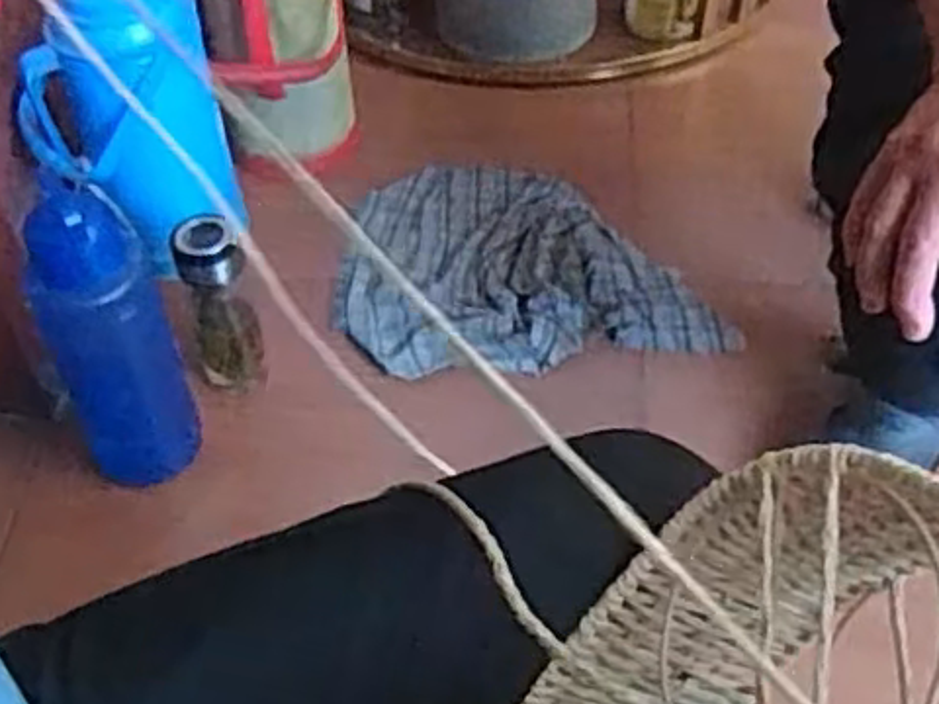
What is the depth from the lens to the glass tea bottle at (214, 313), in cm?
110.5
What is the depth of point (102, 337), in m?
0.966
